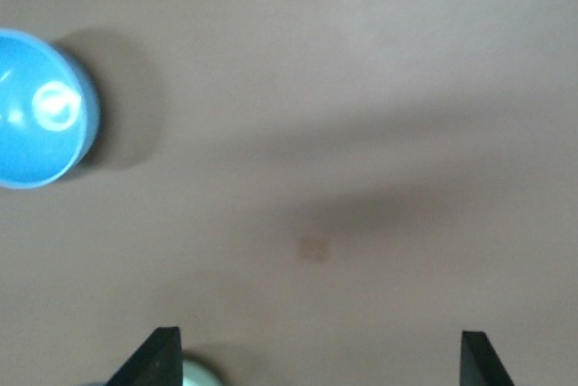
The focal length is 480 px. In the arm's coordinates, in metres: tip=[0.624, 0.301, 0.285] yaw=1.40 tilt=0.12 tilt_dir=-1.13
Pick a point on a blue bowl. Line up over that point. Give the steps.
Blue bowl: pixel (30, 103)
Spot straight below the gripper: (372, 173)
Error right in the image: about -0.326 m
Error up in the image: about 0.070 m
Image right, in the arm's axes = (cos(yaw), sin(yaw)) = (cos(1.40), sin(1.40)) = (0.170, 0.985)
Image up, in the arm's axes = (-sin(yaw), cos(yaw)) = (-0.985, 0.170)
Move = error right * image right + error up * image up = -0.326 * (0.170, 0.985) + 0.070 * (-0.985, 0.170) = (-0.124, -0.309) m
Goal = tip + move = (0.624, 0.301) + (-0.124, -0.309) = (0.500, -0.008) m
Distance to move = sqrt((-0.124)^2 + (-0.309)^2) = 0.333 m
Lined up already (within 0.02 m)? 0.333 >= 0.02, so no
